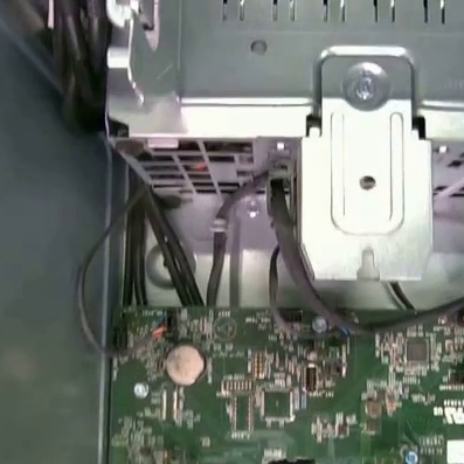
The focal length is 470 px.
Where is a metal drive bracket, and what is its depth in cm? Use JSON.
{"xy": [365, 193], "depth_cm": 17.0}
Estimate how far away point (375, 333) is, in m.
0.236
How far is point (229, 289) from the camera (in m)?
0.266
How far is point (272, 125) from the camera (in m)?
0.174
